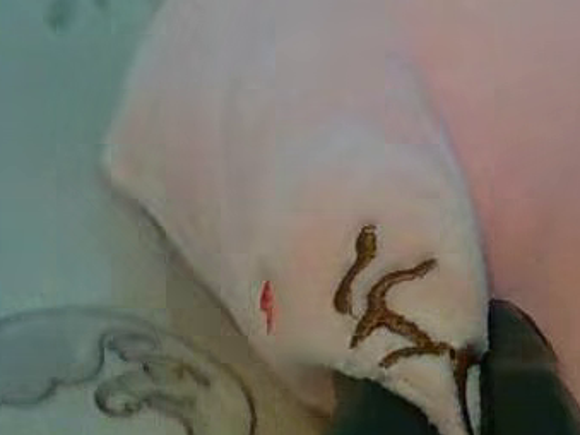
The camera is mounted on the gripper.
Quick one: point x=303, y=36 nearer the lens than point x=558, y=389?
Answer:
no
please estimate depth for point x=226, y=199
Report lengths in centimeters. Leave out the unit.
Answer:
11.9
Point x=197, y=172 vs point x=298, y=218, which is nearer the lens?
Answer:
point x=298, y=218
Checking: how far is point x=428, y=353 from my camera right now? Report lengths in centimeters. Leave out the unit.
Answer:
6.9
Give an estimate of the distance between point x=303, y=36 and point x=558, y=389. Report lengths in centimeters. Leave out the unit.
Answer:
8.2
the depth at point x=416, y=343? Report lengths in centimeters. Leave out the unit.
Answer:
7.0
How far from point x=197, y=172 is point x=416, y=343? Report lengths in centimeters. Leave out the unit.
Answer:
7.6
